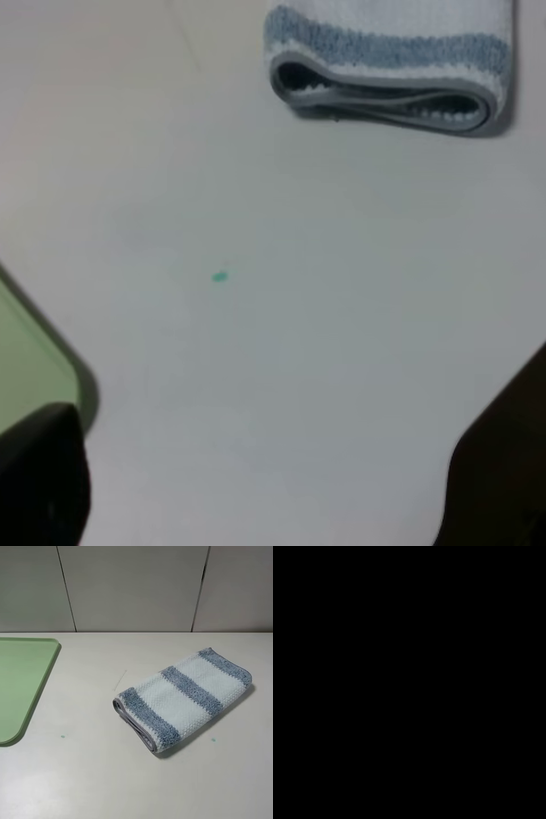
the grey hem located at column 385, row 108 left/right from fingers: right 0.034 m
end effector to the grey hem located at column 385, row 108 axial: 0.374 m
